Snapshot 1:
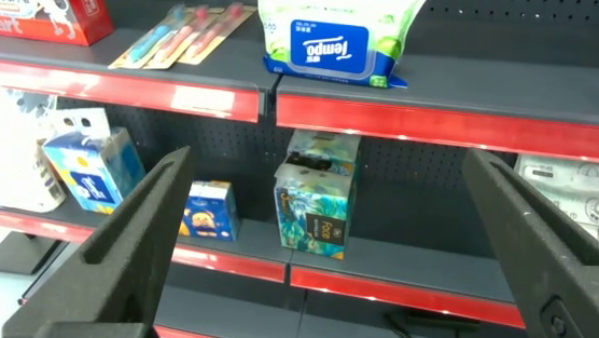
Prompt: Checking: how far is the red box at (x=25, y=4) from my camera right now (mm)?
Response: 533 mm.

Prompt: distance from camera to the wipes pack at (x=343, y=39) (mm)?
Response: 416 mm.

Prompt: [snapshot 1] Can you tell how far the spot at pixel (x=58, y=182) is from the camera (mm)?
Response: 826 mm.

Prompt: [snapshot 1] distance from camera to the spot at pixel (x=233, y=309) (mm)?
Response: 1020 mm.

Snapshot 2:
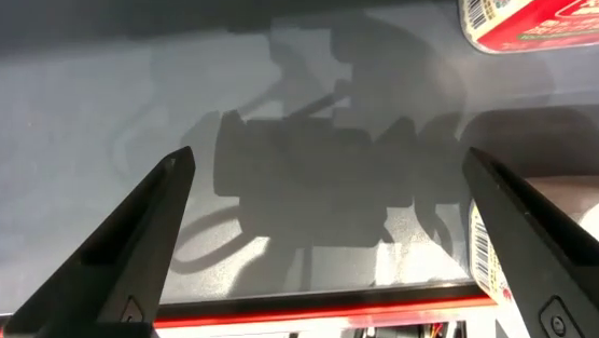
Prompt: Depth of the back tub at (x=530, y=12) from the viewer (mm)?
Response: 126 mm.

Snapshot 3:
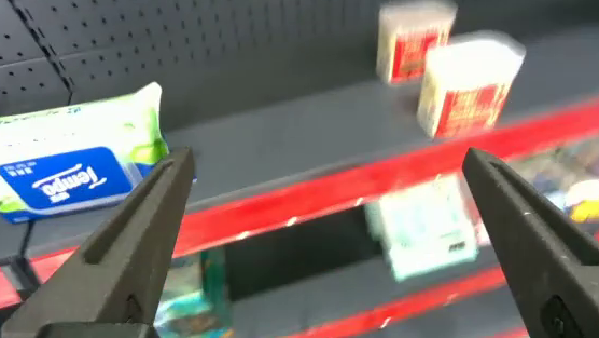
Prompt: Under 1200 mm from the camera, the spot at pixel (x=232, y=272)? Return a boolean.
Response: True

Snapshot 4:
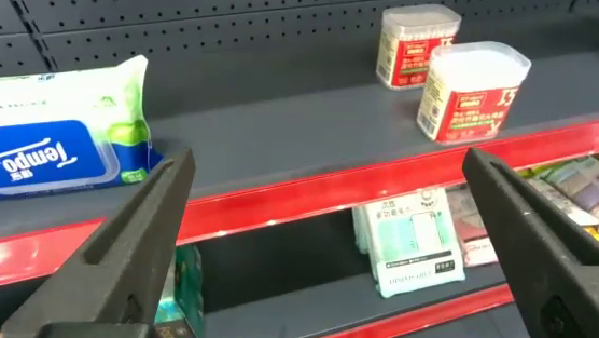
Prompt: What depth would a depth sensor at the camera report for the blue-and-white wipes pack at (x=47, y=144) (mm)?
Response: 287 mm.

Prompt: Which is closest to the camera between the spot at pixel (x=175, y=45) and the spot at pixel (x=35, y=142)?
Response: The spot at pixel (x=35, y=142).

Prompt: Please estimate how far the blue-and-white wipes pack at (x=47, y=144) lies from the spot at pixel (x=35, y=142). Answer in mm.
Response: 9 mm.

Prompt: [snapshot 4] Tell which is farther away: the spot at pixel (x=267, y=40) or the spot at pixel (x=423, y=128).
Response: The spot at pixel (x=267, y=40).

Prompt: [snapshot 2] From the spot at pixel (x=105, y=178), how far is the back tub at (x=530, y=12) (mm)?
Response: 197 mm.

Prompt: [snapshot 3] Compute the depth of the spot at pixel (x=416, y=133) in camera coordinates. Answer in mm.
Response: 389 mm.

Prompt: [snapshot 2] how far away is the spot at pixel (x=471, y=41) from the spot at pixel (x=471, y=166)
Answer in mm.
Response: 74 mm.

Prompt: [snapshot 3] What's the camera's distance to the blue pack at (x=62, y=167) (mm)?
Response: 314 mm.

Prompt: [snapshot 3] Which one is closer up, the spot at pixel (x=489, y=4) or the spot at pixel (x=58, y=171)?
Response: The spot at pixel (x=58, y=171).

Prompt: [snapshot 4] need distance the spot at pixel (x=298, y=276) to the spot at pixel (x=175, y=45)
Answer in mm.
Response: 470 mm.

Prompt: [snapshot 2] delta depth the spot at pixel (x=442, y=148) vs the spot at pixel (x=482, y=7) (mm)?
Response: 25 mm.

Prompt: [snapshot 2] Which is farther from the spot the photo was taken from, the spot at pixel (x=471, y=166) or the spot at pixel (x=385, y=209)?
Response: The spot at pixel (x=385, y=209).

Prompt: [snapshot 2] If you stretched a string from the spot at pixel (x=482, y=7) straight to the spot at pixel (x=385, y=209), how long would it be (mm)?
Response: 97 mm.

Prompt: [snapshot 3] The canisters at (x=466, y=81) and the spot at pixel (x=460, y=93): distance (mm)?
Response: 12 mm.

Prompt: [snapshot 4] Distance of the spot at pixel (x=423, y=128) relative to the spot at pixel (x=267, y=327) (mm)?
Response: 449 mm.

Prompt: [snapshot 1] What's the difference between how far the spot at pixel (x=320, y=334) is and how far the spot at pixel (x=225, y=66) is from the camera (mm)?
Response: 483 mm.

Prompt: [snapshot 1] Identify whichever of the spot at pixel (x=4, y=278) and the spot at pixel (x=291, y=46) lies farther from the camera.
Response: The spot at pixel (x=4, y=278).

